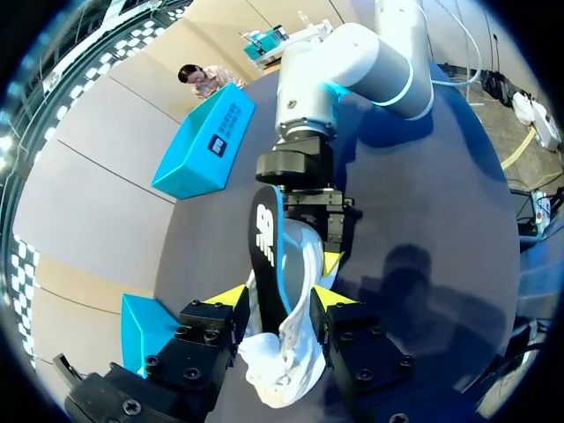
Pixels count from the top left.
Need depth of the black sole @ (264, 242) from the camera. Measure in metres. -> 0.186 m
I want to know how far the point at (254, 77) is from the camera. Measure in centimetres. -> 211.3 cm
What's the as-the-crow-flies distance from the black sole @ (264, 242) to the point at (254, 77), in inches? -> 110.6 in
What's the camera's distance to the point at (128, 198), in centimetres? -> 112.9 cm
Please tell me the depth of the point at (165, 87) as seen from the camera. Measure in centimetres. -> 138.3 cm
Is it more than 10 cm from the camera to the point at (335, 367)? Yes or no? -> no
